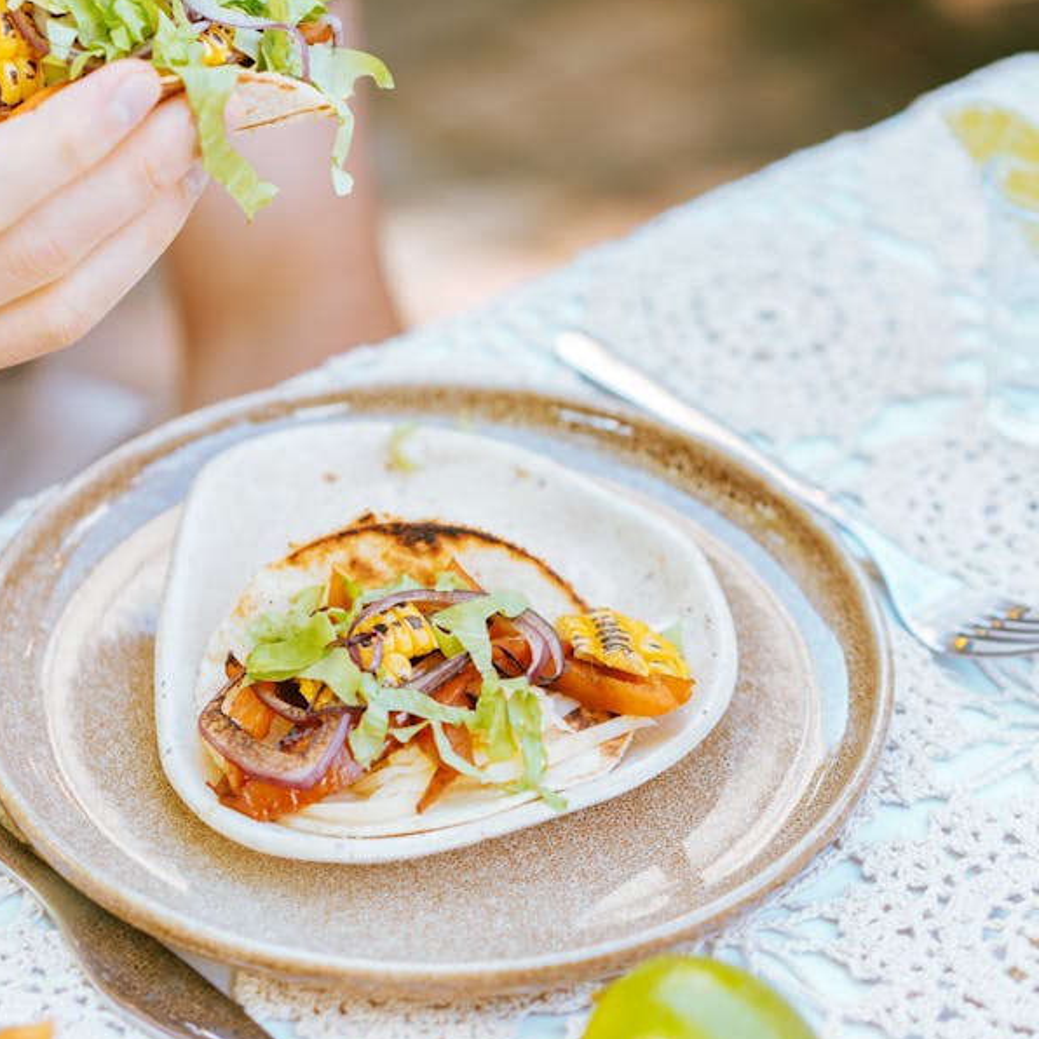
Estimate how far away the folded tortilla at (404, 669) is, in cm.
86.6
